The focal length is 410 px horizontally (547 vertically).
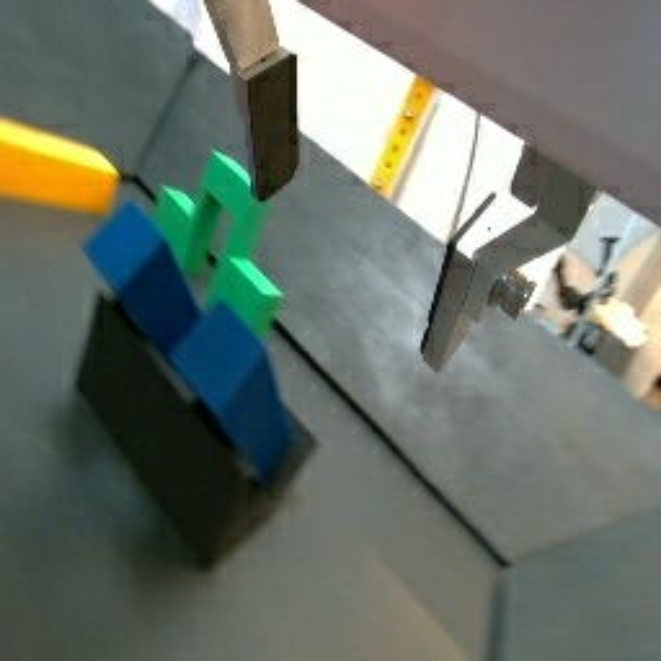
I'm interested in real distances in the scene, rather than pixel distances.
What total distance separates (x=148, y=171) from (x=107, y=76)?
9.4 cm

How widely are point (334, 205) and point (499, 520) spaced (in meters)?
0.323

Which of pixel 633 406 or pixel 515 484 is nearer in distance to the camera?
pixel 515 484

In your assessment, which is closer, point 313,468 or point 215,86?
point 313,468

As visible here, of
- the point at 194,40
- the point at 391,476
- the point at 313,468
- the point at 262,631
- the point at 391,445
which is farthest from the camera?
the point at 194,40

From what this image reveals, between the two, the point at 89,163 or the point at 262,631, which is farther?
the point at 89,163

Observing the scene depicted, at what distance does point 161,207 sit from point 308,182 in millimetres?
187

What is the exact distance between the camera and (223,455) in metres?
0.188

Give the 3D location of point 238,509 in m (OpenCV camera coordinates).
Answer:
(-0.040, 0.063, 0.193)

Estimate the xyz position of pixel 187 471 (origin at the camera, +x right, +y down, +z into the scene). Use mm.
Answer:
(-67, 51, 199)

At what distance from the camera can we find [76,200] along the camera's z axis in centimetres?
38.6

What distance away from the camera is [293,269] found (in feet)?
1.555

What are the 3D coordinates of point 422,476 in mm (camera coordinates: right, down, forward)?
(94, 102, 383)

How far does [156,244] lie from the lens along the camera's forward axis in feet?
0.635

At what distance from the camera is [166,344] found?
0.758 ft

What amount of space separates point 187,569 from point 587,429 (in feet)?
1.264

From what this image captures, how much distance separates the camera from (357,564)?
25.9 centimetres

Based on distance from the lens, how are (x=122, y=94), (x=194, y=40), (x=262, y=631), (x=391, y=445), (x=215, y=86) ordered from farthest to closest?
(x=194, y=40), (x=215, y=86), (x=122, y=94), (x=391, y=445), (x=262, y=631)

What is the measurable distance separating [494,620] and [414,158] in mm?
457

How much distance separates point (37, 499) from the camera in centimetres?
17.8

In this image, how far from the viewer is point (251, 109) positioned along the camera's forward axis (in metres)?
0.138

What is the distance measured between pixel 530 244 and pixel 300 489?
0.221 metres

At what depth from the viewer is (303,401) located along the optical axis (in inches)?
14.63
